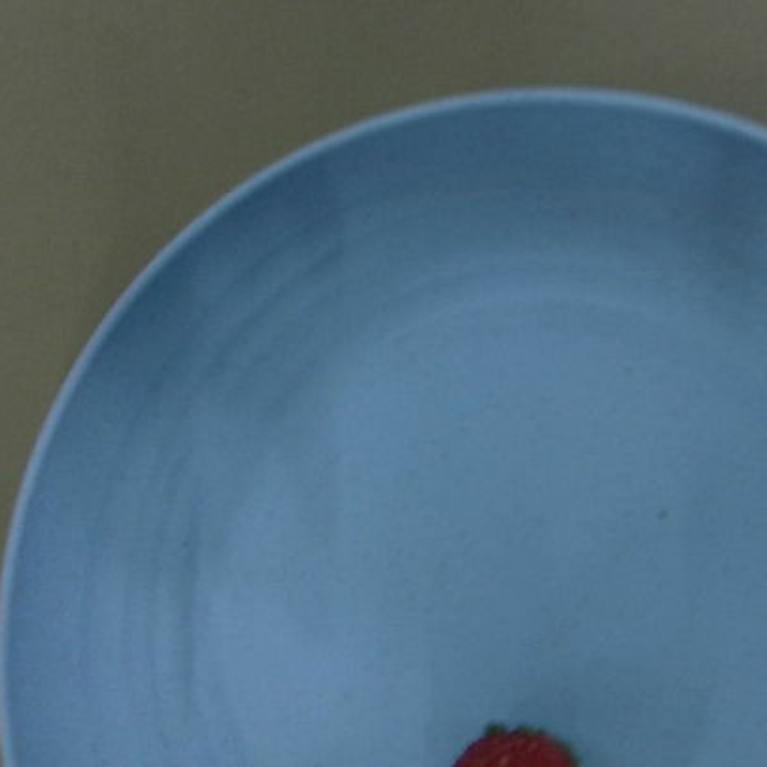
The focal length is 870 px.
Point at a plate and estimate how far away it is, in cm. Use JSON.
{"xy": [575, 412], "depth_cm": 18.9}
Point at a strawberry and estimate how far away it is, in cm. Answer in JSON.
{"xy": [503, 739], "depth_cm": 18.7}
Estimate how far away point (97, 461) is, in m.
0.184
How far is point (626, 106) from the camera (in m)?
0.169
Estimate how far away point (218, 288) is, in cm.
18.5
